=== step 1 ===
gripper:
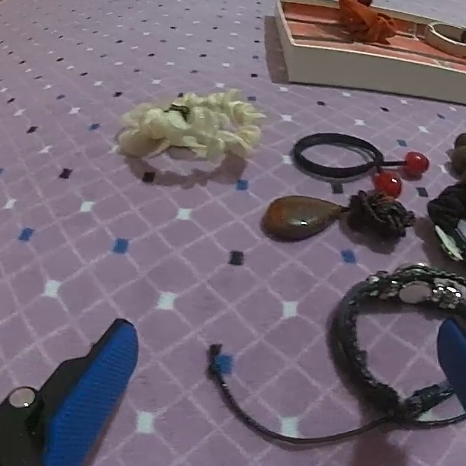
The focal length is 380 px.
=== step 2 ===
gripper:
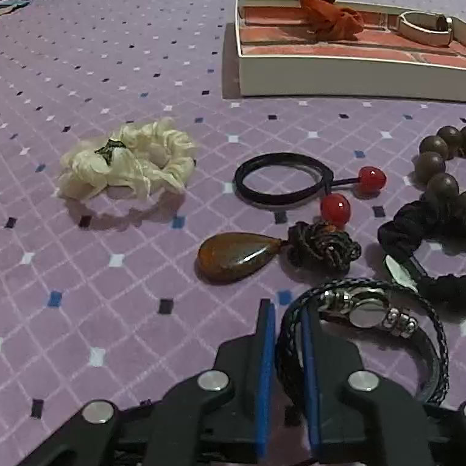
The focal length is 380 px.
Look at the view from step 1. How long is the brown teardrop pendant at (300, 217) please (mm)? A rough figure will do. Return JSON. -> {"value_mm": 39}
